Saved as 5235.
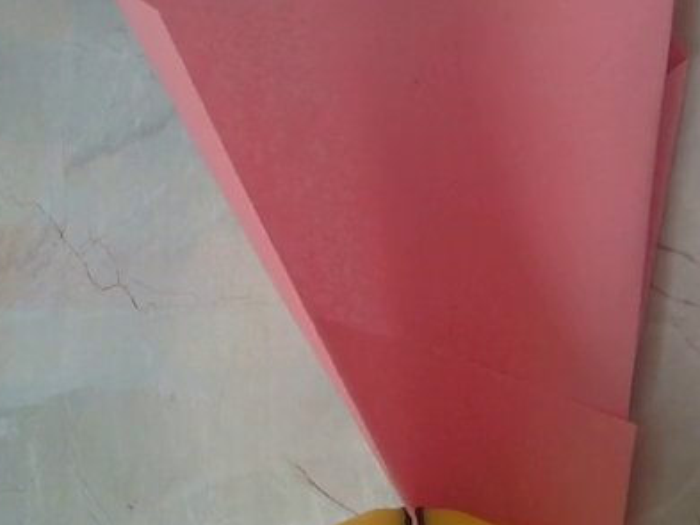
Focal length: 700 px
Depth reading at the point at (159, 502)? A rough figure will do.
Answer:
Somewhere near 158 millimetres.
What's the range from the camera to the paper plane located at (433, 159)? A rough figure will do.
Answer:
Maybe 94 millimetres.
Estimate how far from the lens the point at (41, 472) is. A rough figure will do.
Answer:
About 212 millimetres.
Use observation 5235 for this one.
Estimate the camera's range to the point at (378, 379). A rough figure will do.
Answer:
The camera is 96 millimetres from the point at (378, 379).
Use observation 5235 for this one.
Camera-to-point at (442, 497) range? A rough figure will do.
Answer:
The camera is 90 millimetres from the point at (442, 497).
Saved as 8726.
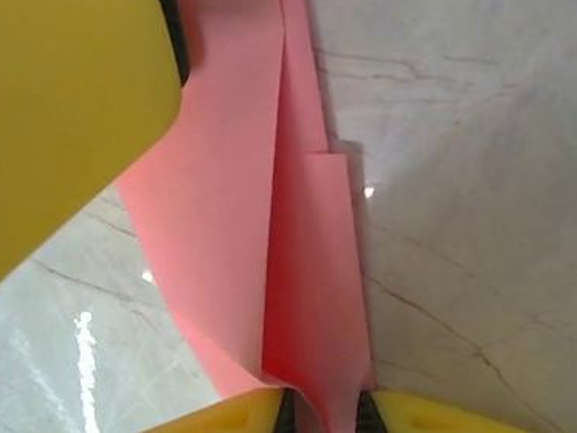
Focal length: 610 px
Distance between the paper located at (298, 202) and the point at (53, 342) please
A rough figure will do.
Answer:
Approximately 80 millimetres.
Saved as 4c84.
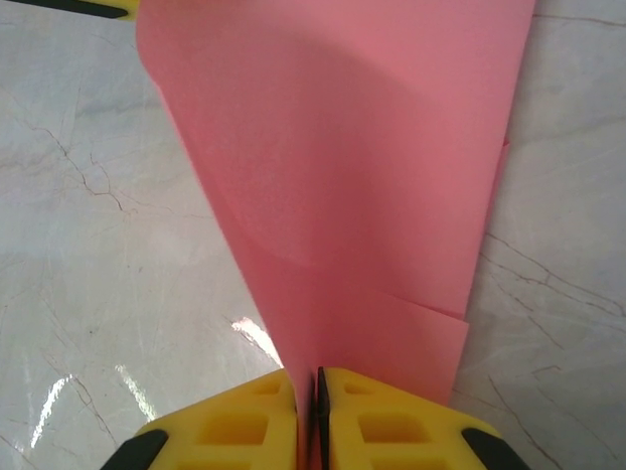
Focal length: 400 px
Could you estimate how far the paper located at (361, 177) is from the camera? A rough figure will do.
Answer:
92 millimetres.
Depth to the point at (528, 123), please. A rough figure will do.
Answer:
It's roughly 85 millimetres from the lens.
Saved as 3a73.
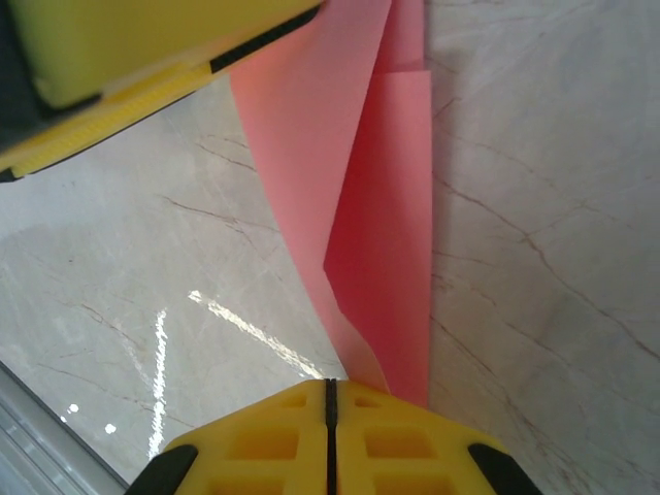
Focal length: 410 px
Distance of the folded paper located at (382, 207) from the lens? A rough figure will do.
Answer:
Close to 77 millimetres.
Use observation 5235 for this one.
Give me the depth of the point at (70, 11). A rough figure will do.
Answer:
208 millimetres, roughly.
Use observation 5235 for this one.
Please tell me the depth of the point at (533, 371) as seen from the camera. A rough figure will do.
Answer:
Estimated at 84 millimetres.
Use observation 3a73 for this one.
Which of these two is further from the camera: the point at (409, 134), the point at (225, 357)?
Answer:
My answer is the point at (225, 357).
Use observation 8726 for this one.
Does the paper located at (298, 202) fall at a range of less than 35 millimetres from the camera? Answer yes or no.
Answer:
no
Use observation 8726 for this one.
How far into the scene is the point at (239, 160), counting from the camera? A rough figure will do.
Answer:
The camera is 85 millimetres from the point at (239, 160).
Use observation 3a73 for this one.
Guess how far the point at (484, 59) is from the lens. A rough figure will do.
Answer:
62 millimetres.
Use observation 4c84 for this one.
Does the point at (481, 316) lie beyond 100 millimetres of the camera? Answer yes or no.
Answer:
no
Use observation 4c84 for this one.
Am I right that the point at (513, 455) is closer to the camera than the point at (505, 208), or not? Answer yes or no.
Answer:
yes
